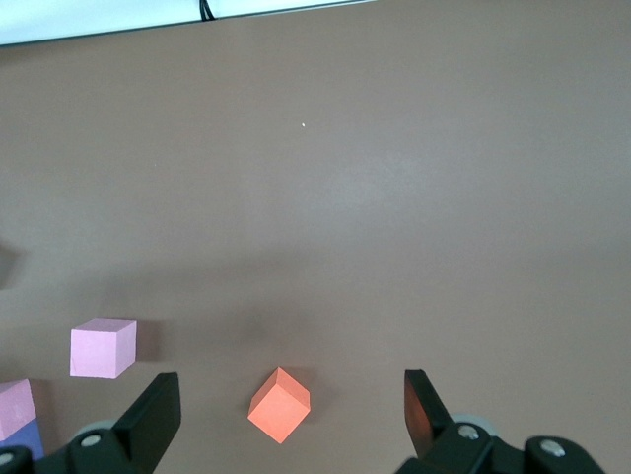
What vertical jog, in the end effector's frame, puts the fingertips in line with the orange block? Use inches. Roughly is fine. Say it as you would aloud. Eight inches down
how far do I still have to push forward to be even with the orange block
Use inches. Roughly is fine. Say it as you would aloud. Thirteen inches
find the forward offset of the small matte purple foam cube seen at (102,343) from the fingertips along the gripper's pointing direction
Use inches. Roughly is fine. Say it as you would aloud. Thirteen inches
